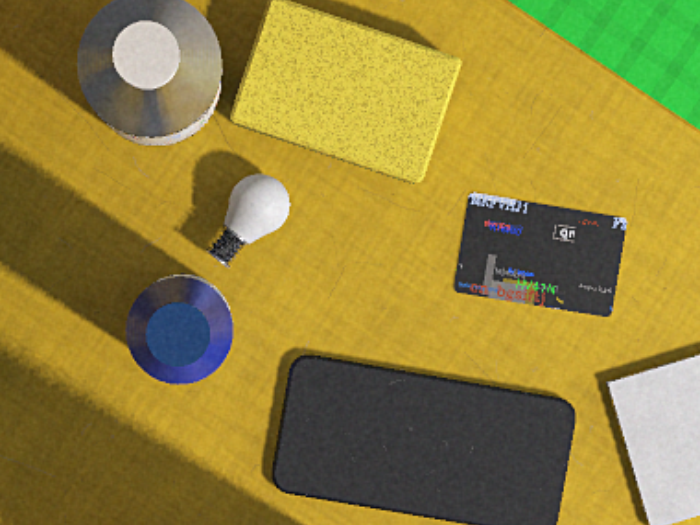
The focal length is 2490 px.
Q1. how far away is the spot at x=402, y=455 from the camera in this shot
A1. around 1.32 m

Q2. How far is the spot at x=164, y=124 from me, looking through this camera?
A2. around 1.17 m

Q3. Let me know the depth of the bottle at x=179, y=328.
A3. around 1.16 m

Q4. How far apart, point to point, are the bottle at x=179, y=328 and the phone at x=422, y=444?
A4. around 0.21 m

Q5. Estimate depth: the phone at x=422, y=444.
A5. around 1.32 m

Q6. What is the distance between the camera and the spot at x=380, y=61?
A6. around 1.29 m

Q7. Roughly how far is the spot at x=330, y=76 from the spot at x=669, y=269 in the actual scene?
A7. around 0.21 m

